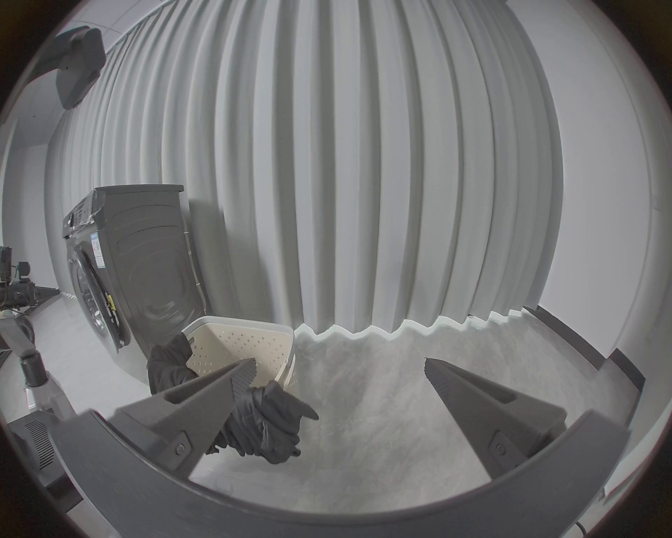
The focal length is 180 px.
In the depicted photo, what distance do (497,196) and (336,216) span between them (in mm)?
885

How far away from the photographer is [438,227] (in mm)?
811

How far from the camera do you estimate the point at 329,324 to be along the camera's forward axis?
1.002m

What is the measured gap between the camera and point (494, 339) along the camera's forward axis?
0.832m

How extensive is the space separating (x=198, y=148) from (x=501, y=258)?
1.730 m

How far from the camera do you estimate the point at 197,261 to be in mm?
833

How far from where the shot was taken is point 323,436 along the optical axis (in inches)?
18.65

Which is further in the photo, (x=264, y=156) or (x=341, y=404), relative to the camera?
(x=264, y=156)

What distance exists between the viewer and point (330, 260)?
887 mm

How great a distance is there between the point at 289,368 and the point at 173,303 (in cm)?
58.9

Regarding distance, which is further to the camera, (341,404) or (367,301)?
(367,301)

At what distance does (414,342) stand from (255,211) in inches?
42.34

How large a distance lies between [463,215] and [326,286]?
2.640 feet

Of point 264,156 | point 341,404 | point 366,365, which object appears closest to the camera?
point 341,404

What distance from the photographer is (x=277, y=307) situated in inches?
37.44

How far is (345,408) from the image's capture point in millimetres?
577

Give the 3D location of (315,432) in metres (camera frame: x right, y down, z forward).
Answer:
(-0.071, 0.555, 0.486)

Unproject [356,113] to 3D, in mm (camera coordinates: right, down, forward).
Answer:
(86, -656, 624)

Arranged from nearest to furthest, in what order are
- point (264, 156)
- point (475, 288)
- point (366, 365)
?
point (264, 156) < point (366, 365) < point (475, 288)

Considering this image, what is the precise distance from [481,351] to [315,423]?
891 mm

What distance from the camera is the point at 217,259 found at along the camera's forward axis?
2.890 ft

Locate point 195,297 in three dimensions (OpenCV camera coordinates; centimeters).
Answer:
(-66.4, 13.5, 72.3)

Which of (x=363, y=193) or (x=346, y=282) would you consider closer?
(x=363, y=193)
